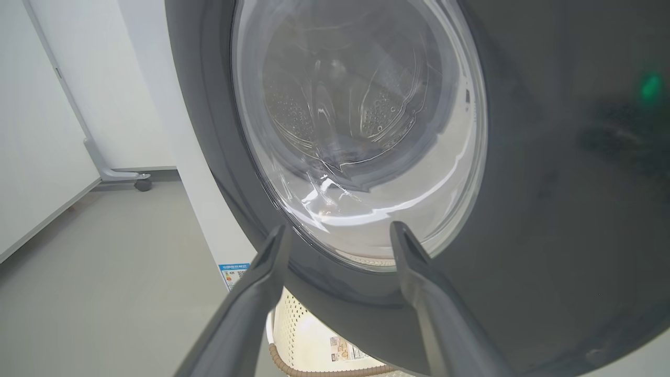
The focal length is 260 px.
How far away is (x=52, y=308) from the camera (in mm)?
472

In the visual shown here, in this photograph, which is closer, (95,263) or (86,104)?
(95,263)

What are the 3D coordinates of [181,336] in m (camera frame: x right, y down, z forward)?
(-0.288, 0.253, 0.470)

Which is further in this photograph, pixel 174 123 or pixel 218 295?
pixel 218 295

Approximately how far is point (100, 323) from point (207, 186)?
350mm

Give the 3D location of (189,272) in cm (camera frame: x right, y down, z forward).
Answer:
(-34.3, 16.6, 59.4)

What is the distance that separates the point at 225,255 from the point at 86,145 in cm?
76.1

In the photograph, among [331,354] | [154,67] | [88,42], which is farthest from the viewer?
[88,42]

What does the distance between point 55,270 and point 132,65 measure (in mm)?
582

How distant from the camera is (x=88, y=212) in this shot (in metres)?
0.72

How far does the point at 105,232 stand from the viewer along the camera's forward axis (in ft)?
2.17

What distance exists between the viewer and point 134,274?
1.872 feet

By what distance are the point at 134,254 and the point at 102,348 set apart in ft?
0.79

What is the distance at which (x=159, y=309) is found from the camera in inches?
20.03

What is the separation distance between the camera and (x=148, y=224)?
28.02 inches

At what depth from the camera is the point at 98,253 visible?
60.4cm

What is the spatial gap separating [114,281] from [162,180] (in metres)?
0.48

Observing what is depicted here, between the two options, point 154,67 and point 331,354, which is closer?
point 154,67

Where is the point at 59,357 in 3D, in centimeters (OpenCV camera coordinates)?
(-47.2, 26.5, 40.4)

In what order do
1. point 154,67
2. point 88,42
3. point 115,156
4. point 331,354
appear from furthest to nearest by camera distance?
1. point 115,156
2. point 88,42
3. point 331,354
4. point 154,67

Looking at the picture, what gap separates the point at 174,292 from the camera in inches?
21.45

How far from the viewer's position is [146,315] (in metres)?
0.49

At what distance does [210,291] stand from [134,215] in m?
0.40
